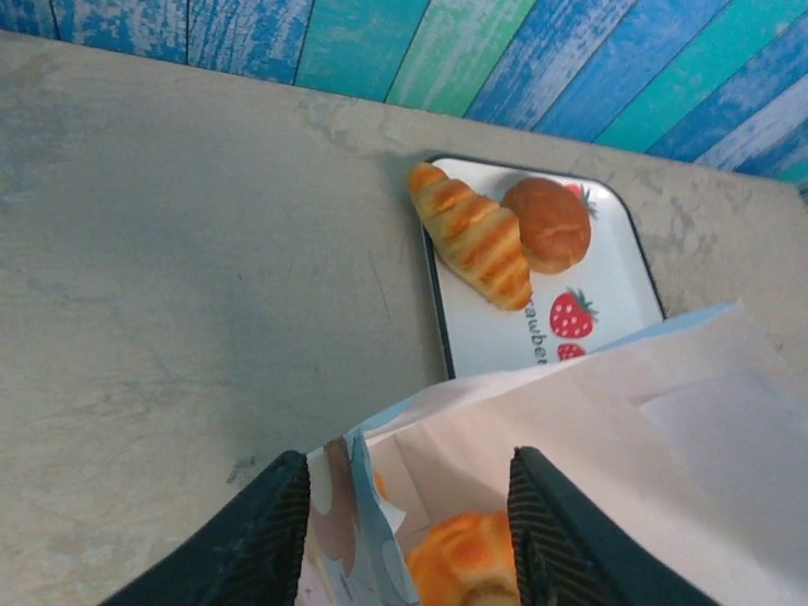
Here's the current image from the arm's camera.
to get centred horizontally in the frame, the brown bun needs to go left.
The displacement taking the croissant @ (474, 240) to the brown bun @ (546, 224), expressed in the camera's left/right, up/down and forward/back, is 7.1 centimeters right, 2.1 centimeters up and 4.7 centimeters forward.
